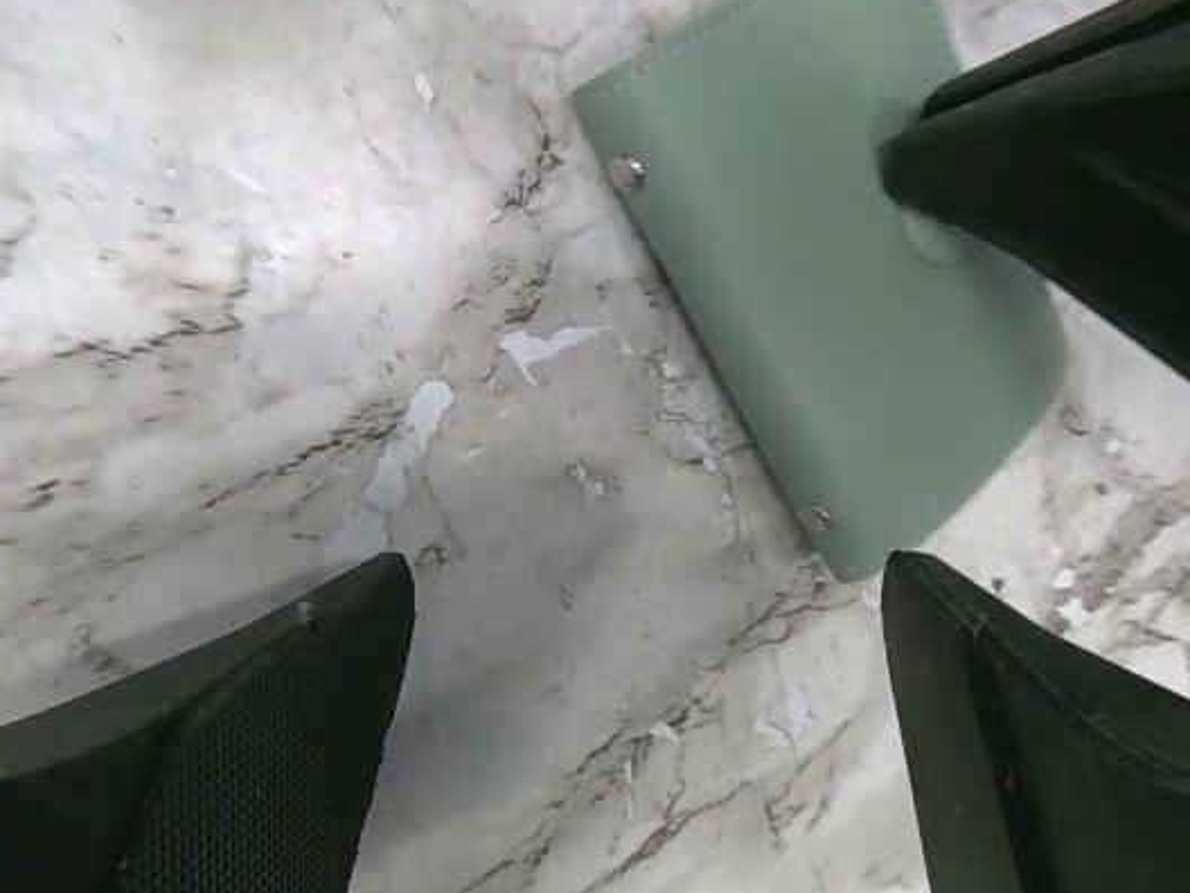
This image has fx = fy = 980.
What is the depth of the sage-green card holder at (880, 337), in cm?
19.3
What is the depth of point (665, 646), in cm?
18.5
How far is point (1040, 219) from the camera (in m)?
0.166
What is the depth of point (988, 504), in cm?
23.1
